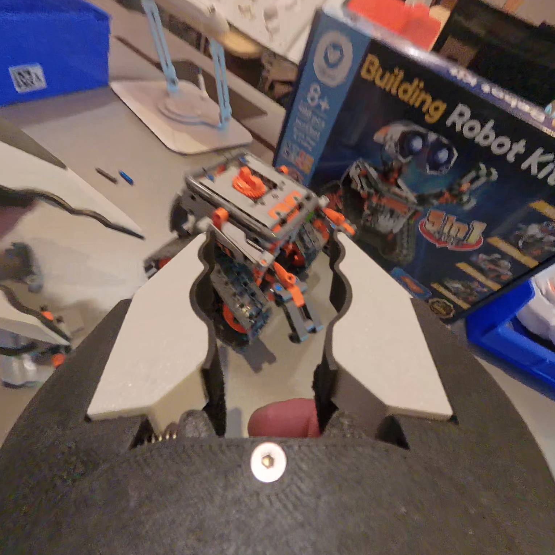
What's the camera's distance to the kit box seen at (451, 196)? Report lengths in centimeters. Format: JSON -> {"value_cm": 29.4}
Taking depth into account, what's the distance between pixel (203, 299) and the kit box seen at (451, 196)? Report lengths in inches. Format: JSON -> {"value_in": 11.5}
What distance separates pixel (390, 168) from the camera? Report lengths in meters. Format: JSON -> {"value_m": 0.314}
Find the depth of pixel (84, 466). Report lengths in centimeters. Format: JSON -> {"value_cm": 5.3}
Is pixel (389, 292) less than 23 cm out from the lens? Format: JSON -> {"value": true}
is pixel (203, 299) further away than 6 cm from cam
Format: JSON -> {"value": true}
